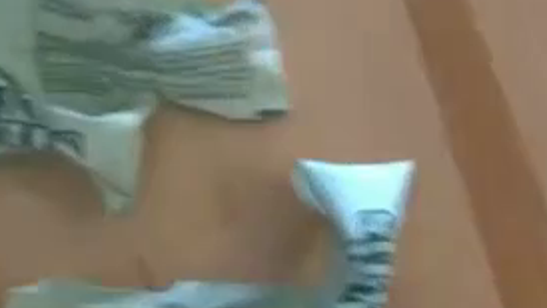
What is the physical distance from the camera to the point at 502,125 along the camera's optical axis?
0.426 feet

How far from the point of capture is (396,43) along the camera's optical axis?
132mm

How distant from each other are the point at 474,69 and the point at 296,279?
56 mm

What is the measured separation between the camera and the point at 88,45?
0.392 feet

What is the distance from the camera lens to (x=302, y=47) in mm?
132

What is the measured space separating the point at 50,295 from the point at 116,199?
2.3 cm

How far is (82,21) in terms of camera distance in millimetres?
119

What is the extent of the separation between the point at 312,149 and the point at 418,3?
0.119 ft

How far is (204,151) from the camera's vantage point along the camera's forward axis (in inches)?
5.13

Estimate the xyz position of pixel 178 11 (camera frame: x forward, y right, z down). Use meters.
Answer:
(0.123, -0.017, -0.025)

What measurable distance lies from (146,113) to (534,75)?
0.077 m

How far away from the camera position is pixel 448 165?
0.425 feet

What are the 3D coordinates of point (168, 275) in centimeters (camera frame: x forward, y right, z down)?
(12.8, -2.1, 2.4)

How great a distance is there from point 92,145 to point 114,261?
2.5cm

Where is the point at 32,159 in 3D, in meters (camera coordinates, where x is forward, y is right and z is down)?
(0.131, -0.046, 0.001)

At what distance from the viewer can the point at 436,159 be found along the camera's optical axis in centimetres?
13.0

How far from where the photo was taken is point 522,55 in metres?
0.131
